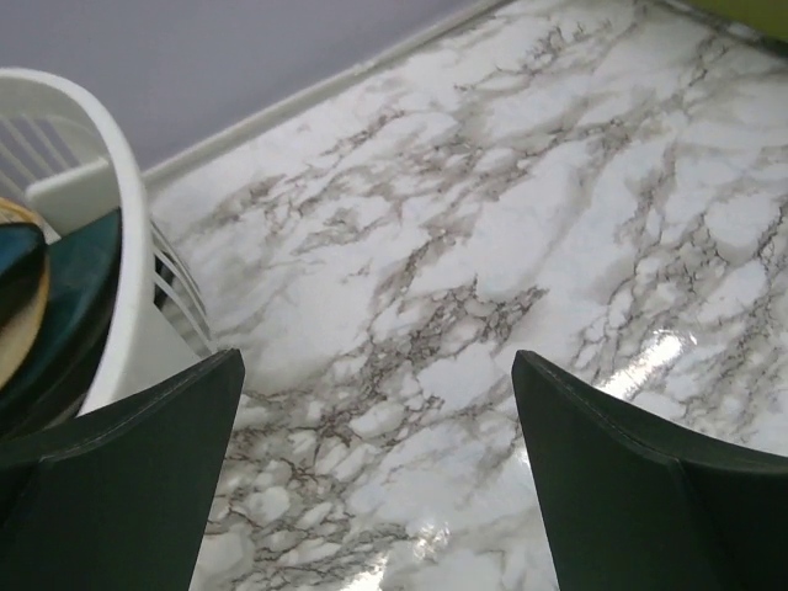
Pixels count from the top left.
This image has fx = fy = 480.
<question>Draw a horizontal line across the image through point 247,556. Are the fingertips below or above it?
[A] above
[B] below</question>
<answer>[A]</answer>
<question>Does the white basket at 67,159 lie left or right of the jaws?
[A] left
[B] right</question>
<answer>[A]</answer>
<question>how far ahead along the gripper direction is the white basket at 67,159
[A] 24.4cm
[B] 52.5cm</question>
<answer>[A]</answer>
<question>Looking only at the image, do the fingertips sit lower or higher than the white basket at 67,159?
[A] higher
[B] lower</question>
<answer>[B]</answer>
